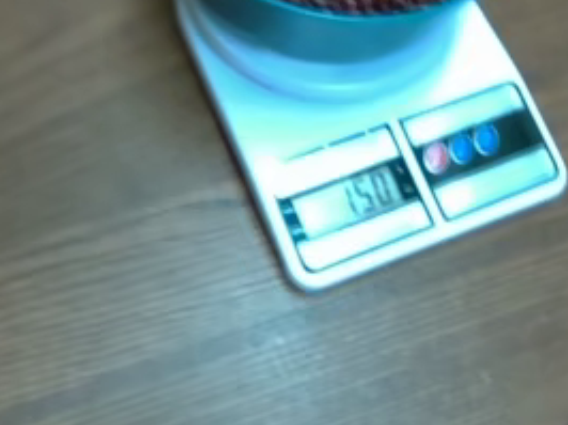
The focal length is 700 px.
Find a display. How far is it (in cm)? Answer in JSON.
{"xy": [361, 195], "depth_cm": 33.4}
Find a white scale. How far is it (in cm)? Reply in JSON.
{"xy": [396, 163], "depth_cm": 33.8}
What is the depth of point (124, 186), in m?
0.346
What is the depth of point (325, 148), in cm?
33.7
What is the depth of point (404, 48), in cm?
32.3
